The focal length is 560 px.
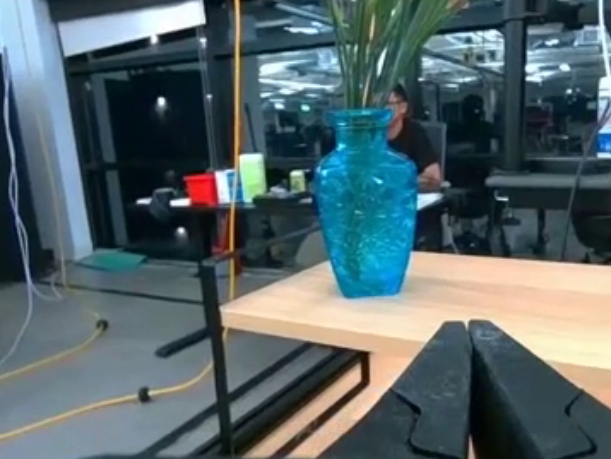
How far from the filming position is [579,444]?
0.06 metres

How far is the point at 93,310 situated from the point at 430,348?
397.9 centimetres

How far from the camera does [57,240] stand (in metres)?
4.43

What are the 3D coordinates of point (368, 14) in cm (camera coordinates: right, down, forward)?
(4.2, -13.7, 35.7)

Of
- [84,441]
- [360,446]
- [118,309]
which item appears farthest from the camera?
[118,309]

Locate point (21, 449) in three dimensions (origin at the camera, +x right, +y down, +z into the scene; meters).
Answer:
(-1.023, 0.808, 2.176)

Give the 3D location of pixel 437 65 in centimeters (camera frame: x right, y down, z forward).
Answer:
(82.4, -101.6, 339.9)

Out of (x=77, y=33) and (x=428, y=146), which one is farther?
(x=77, y=33)

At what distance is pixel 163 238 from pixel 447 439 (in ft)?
15.49

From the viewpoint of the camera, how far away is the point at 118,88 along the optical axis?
4.44 meters

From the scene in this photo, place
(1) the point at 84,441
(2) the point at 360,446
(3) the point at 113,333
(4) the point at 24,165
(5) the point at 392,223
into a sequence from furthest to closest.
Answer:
1. (4) the point at 24,165
2. (3) the point at 113,333
3. (1) the point at 84,441
4. (5) the point at 392,223
5. (2) the point at 360,446

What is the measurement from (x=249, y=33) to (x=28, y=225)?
6.717 feet

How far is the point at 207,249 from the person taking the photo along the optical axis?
3165 mm

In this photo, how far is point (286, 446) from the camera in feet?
1.57

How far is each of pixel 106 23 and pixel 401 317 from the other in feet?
14.37

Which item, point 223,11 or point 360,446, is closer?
point 360,446

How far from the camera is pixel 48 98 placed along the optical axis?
4.38m

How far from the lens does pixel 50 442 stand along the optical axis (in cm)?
220.8

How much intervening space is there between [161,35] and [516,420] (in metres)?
4.42

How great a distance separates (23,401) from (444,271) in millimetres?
2614

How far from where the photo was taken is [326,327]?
342 millimetres

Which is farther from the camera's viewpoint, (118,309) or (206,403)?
(118,309)

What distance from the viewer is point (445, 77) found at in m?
3.39
